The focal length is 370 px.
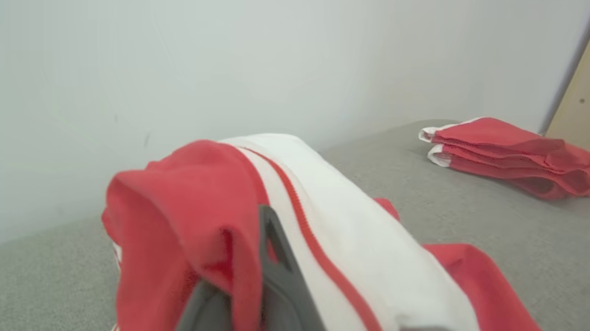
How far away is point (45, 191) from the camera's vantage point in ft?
1.295

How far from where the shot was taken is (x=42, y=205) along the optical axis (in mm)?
398

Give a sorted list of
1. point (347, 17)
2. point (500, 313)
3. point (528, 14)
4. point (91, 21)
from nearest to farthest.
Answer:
point (500, 313)
point (91, 21)
point (347, 17)
point (528, 14)

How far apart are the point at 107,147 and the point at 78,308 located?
0.912 feet

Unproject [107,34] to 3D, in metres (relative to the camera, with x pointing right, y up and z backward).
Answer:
(-0.206, 0.146, -0.386)

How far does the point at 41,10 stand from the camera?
339 mm

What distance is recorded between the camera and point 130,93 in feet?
1.387

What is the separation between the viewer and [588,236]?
0.339 m

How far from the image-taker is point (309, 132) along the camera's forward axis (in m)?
0.629

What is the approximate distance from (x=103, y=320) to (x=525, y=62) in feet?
3.617

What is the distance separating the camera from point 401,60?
0.700 m

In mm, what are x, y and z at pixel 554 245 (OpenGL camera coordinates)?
(217, -68, -318)

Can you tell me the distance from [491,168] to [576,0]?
35.31 inches

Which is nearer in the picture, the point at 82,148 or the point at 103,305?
the point at 103,305

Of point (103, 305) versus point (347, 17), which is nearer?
point (103, 305)

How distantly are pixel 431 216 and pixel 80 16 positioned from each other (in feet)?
1.320

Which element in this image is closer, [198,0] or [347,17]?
[198,0]

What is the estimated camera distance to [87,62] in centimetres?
38.2

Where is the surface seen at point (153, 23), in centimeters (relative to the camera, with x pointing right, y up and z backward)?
(-16.3, 16.5, -41.3)

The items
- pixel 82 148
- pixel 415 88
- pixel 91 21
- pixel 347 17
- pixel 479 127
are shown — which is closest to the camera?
pixel 91 21

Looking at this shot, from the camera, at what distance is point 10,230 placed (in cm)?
38.1

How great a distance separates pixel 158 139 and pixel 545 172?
43.4 centimetres

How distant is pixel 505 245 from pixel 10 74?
0.492m
